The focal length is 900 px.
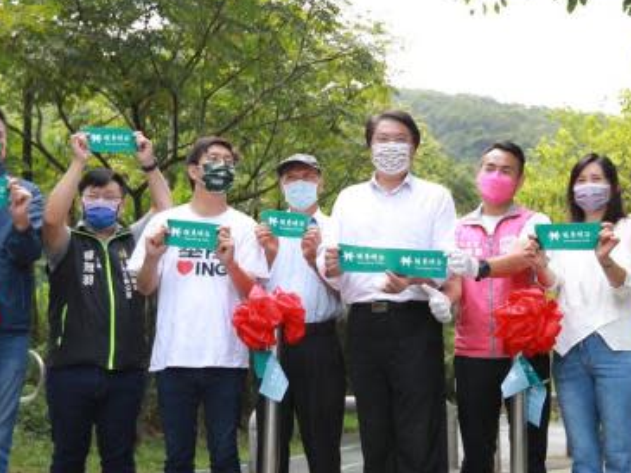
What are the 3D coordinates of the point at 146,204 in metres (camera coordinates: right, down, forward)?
(-2.49, -0.47, 13.48)

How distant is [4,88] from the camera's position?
12.9 m

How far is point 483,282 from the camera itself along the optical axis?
437 cm

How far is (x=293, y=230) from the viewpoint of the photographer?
4105 mm

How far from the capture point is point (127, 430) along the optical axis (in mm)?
4648

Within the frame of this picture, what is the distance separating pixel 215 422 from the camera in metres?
4.45

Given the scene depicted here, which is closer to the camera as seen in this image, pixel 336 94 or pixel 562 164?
pixel 336 94

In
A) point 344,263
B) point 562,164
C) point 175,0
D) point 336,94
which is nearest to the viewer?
point 344,263

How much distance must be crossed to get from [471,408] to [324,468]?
0.82 metres

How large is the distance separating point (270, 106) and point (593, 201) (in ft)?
31.7

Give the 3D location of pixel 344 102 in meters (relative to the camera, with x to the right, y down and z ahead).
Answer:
(0.47, -2.08, 14.03)

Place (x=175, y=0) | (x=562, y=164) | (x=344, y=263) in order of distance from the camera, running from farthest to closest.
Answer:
(x=562, y=164)
(x=175, y=0)
(x=344, y=263)

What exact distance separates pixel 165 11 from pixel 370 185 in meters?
6.69

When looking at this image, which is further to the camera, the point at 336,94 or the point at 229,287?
the point at 336,94

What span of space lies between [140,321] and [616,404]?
242 cm

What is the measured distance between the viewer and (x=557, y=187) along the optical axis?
23836 millimetres

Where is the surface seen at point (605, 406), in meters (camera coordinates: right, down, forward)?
(1.33, 0.78, 4.03)

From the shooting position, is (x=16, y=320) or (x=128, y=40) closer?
(x=16, y=320)

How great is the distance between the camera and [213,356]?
14.4 feet

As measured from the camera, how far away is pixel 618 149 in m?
20.2

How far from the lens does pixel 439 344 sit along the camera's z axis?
4.29m

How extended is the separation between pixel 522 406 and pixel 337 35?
10150 mm

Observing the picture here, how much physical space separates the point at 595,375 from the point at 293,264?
1594 mm
